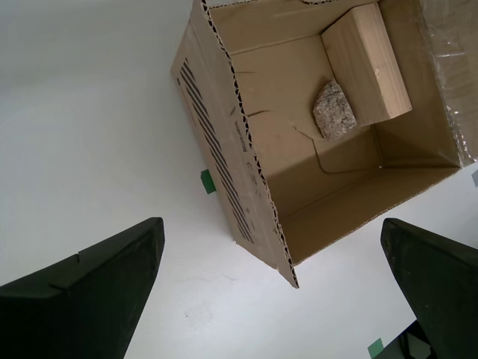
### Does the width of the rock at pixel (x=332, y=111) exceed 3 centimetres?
yes

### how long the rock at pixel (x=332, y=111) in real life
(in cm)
about 5.8 centimetres

